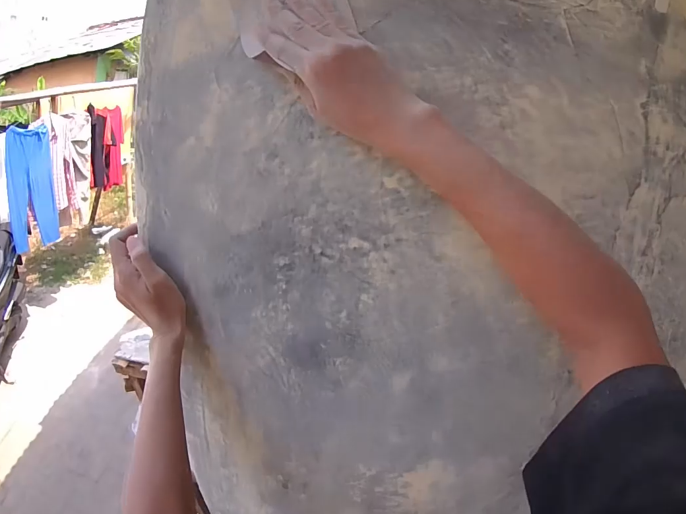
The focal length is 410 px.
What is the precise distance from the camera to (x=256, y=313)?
0.421 metres

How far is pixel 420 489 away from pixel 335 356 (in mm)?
278

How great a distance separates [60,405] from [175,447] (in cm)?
225.0

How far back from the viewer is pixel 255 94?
13.27 inches

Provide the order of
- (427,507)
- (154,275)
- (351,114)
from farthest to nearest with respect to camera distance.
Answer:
(427,507) > (154,275) > (351,114)

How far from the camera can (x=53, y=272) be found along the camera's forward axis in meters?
3.312

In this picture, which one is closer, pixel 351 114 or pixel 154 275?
pixel 351 114

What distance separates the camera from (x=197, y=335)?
443mm

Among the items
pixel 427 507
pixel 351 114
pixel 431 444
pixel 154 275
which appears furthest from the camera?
pixel 427 507

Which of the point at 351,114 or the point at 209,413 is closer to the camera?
the point at 351,114

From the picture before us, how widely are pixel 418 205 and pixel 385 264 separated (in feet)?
0.218

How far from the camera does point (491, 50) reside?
0.301m

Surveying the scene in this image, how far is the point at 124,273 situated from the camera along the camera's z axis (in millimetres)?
368

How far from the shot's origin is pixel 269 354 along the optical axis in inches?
17.38

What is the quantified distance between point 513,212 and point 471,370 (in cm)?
22.9

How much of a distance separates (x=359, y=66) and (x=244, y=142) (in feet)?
0.427

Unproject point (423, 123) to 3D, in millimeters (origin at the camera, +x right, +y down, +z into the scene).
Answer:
(57, -97, 279)

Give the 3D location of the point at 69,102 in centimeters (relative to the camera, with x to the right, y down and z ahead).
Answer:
(-217.4, -119.3, 246.1)

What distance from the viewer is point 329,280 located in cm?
40.0

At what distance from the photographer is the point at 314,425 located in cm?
47.7

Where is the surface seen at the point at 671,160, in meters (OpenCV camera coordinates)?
(0.336, -0.106, 0.310)

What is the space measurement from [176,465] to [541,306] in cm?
34.8
